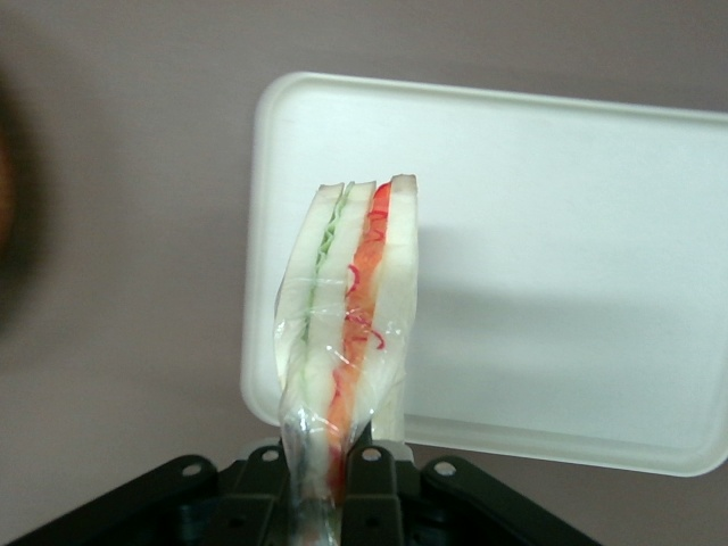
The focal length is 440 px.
[request] what is distance of the sandwich at <347, 307> to the camera
Round it. Tell me briefly.
[reply] Around 14 centimetres.
[request] Depth reading at point <142, 97>? Round it. Tell me briefly.
[reply] Looks like 32 centimetres.
[request] Is point <594, 433> out past 20 centimetres from the camera?
[reply] yes
[request] Is point <23, 367> nearer the camera than point <333, 489>, or is it the reverse? Tell me briefly.
[reply] Point <333, 489>, it seems.
[request] The sandwich at <347, 307> from point <594, 433>, distance? Round it. Tell me briefly.
[reply] About 30 centimetres, straight-line.
